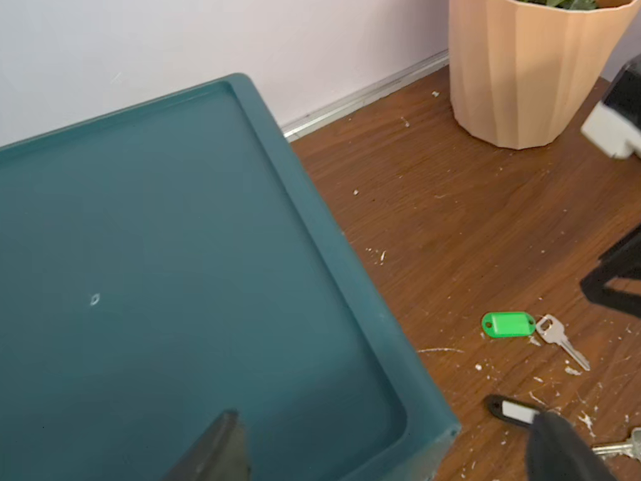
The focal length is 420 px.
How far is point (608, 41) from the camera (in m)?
0.41
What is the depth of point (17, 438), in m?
0.13
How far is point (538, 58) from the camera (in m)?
0.41
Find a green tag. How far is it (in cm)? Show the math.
Location: (502, 323)
Endpoints: (481, 325), (534, 324)
Apparent span = √((534 - 481)² + (325 - 324)²) = 53 px
Real span ≈ 4.8 cm
Distance from the camera = focal length × real span / apparent span = 420 × 4.8 / 53 = 38.0 cm
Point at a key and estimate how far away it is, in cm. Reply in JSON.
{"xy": [552, 331], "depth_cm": 38.1}
